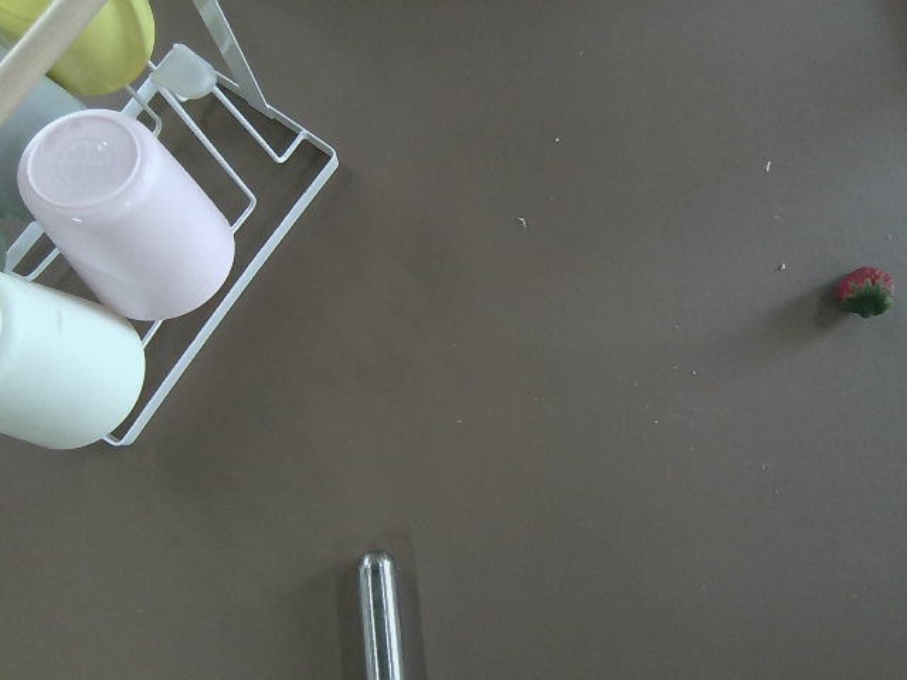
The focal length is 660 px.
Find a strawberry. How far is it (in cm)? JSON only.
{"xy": [865, 291], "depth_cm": 41.5}
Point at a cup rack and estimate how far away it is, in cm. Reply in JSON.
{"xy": [240, 284], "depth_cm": 41.8}
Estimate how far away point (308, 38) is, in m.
0.45
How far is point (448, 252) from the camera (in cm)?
43.2
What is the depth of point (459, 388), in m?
0.42
